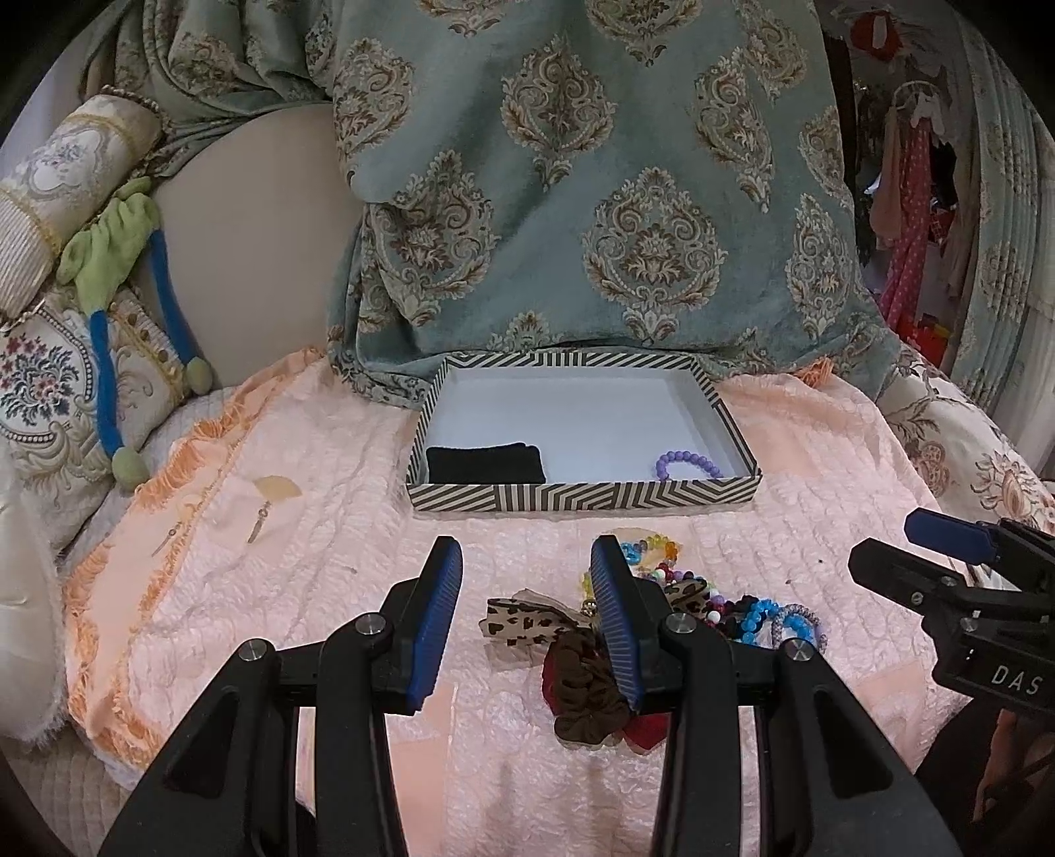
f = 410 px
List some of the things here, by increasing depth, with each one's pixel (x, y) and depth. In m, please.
- brown hair scrunchie: [587, 704], 0.196 m
- leopard print hair bow: [529, 617], 0.229 m
- blue beaded bracelet: [763, 610], 0.243 m
- colorful beaded bracelet: [665, 571], 0.288 m
- black folded cloth: [519, 463], 0.375 m
- striped box tray: [610, 416], 0.463 m

